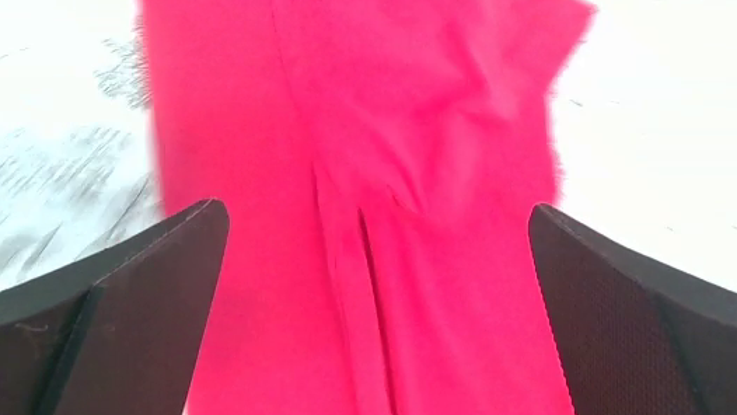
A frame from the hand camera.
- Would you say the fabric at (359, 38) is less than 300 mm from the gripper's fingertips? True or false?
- true
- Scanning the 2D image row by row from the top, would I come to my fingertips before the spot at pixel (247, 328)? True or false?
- true
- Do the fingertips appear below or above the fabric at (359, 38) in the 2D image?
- below
